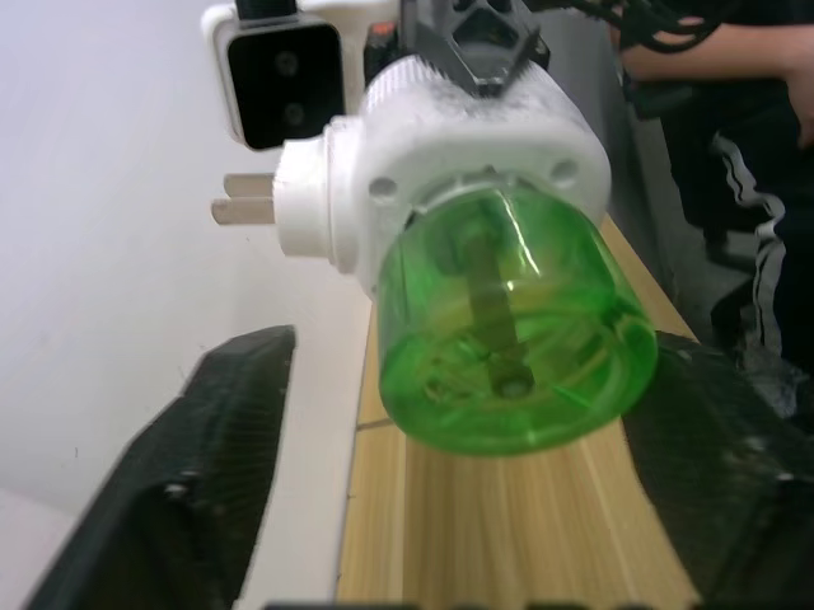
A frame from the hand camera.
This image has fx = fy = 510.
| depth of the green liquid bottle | 0.075 meters |
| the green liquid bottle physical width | 0.044 meters |
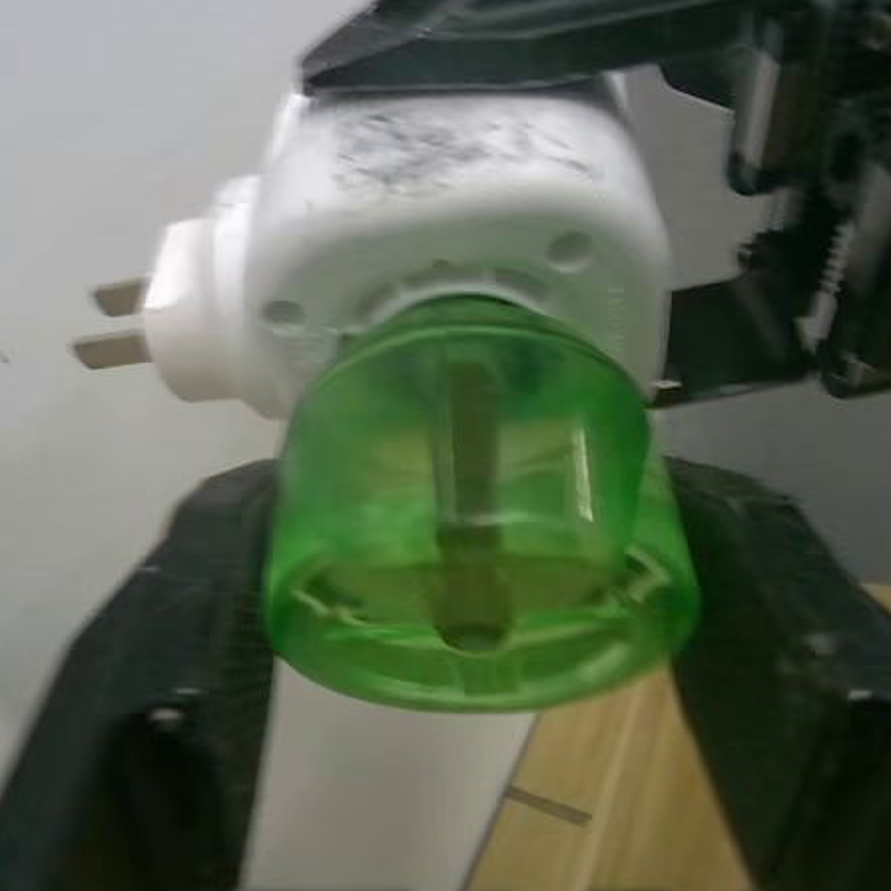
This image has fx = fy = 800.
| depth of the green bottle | 0.068 meters |
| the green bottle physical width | 0.038 meters |
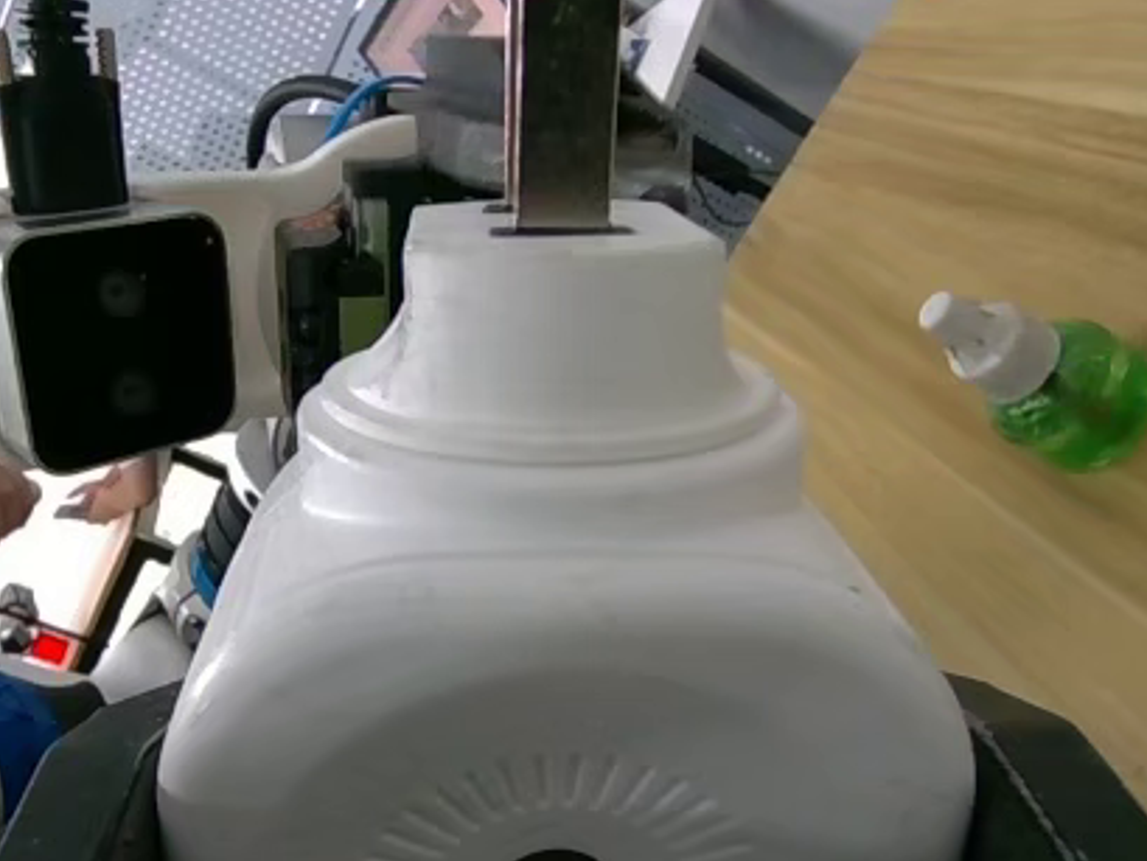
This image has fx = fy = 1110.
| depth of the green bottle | 0.376 meters |
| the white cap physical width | 0.029 meters |
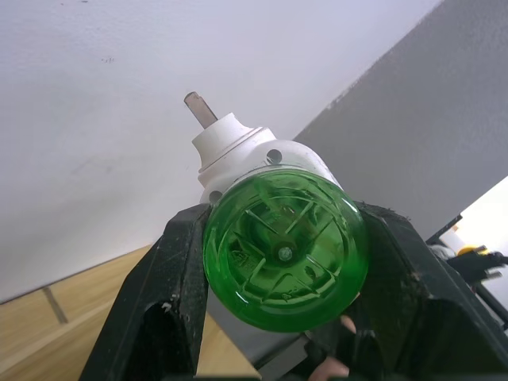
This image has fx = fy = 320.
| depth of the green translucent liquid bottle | 0.084 meters |
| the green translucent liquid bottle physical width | 0.042 meters |
